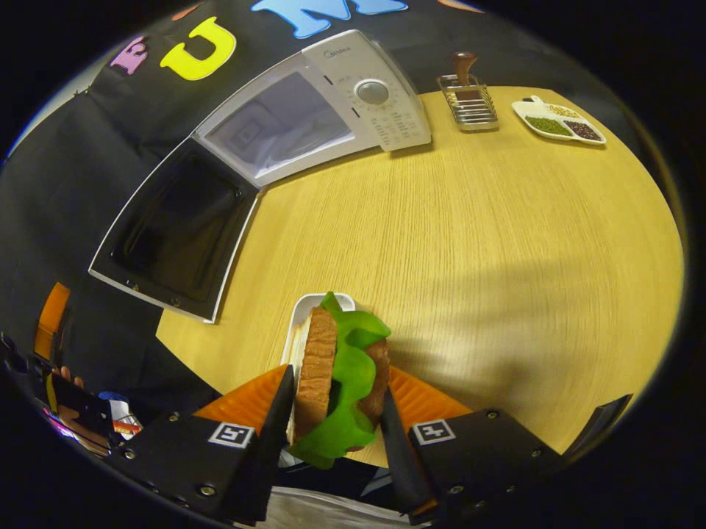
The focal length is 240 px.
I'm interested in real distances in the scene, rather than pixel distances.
the spot at x=473, y=140 distance from the spot at x=343, y=374: 41.3 cm
the spot at x=493, y=338 camera distance: 18.2 cm
distance camera to the spot at x=343, y=374: 10.4 cm
the spot at x=473, y=140 camera depth: 30.5 cm
measured distance the spot at x=493, y=338 to the spot at x=322, y=369: 16.6 cm
